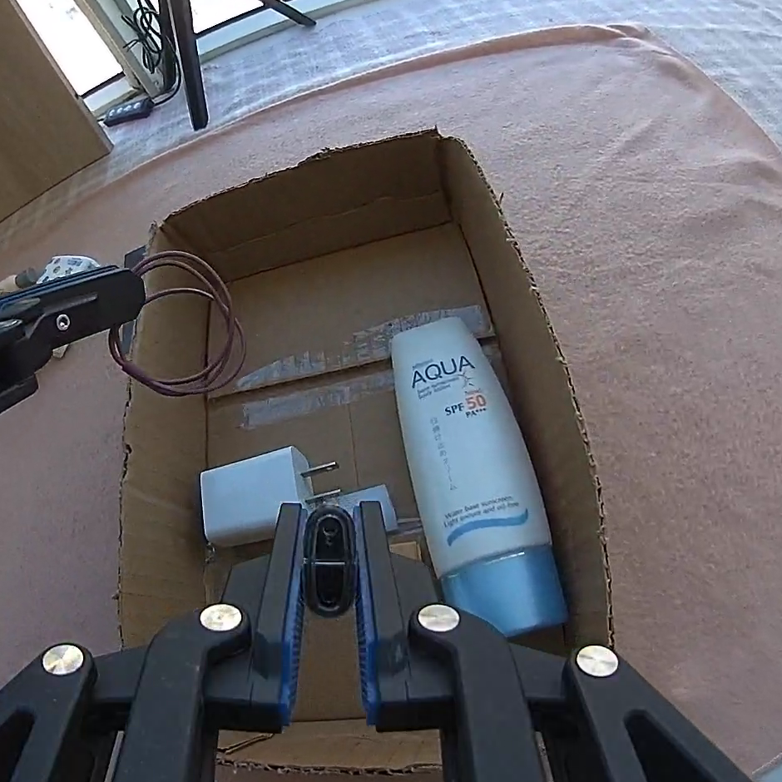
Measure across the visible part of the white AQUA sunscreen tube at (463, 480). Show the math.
True span ≈ 4.6 cm
Endpoints: (414, 492), (530, 464)
Apparent span = √((530 - 414)² + (492 - 464)²) = 119 px
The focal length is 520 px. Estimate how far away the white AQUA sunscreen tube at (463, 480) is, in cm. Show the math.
Distance = focal length × true span / apparent span = 520 × 4.6 / 119 = 20.1 cm
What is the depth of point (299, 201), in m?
0.263
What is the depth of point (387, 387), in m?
0.245
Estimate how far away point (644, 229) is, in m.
0.241
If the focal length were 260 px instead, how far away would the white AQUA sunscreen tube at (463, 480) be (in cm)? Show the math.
Distance = focal length × true span / apparent span = 260 × 4.6 / 119 = 10.1 cm
